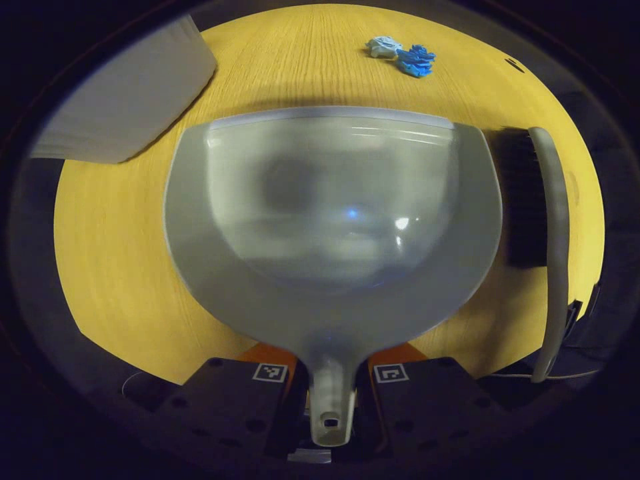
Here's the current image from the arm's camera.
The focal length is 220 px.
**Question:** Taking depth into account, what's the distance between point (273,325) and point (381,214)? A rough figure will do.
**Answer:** 4 inches

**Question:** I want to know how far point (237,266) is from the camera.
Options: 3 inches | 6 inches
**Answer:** 6 inches

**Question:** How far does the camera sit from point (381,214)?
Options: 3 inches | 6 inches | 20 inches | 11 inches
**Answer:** 6 inches

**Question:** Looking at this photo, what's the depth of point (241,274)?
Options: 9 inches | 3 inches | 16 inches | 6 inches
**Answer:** 6 inches

